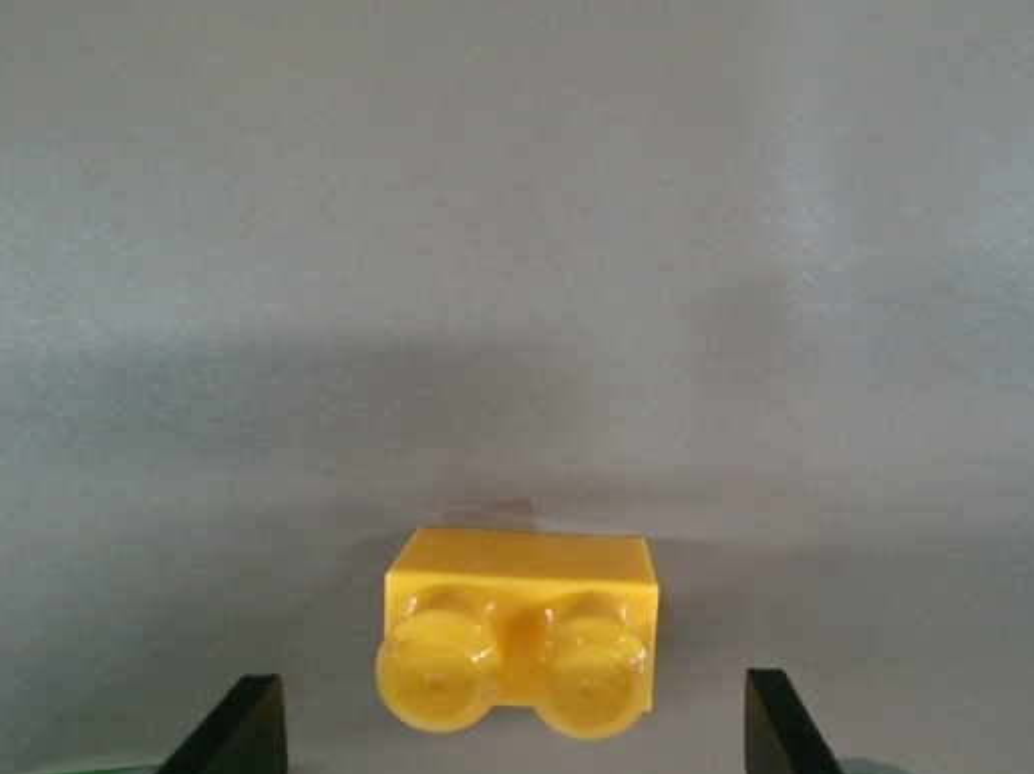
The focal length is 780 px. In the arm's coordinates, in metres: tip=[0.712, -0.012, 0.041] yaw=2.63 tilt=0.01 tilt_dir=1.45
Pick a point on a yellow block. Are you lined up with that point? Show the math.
Yellow block: pixel (522, 628)
Spot straight below the gripper: (521, 666)
Gap right in the image ≈ 0.000 m
Gap up in the image ≈ 0.006 m
Image right, in the arm's axes = (cos(yaw), sin(yaw)) = (cos(2.63), sin(2.63)) = (-0.872, 0.490)
Image up, in the arm's axes = (-sin(yaw), cos(yaw)) = (-0.490, -0.872)
Move = gap right * image right + gap up * image up = 0.000 * (-0.872, 0.490) + 0.006 * (-0.490, -0.872) = (-0.003, -0.005) m
New position = tip + move = (0.712, -0.012) + (-0.003, -0.005) = (0.709, -0.017) m
Distance to move = sqrt((-0.003)^2 + (-0.005)^2) = 0.006 m
Lined up (within 0.02 m)? 0.006 < 0.02, so yes
